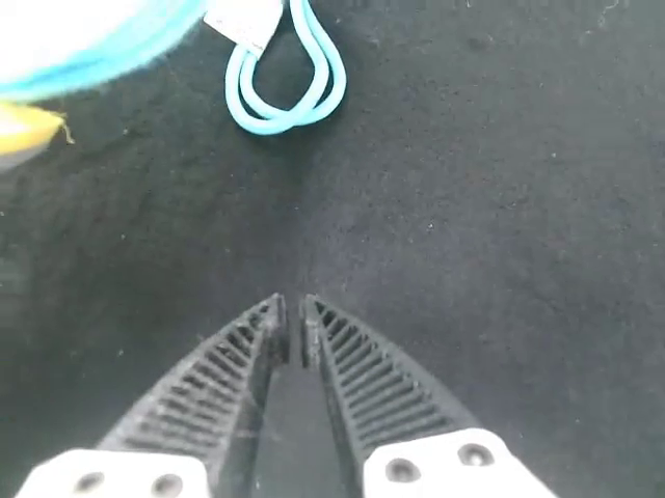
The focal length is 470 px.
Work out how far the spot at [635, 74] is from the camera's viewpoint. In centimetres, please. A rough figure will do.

24 centimetres.

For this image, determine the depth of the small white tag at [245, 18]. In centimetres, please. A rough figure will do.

22 centimetres.

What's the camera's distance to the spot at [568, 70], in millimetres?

234 millimetres.

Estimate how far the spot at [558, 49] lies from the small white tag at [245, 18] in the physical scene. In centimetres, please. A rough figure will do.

16 centimetres.

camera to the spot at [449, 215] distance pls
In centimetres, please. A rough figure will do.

21 centimetres.

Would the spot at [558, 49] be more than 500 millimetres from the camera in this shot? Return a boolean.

False

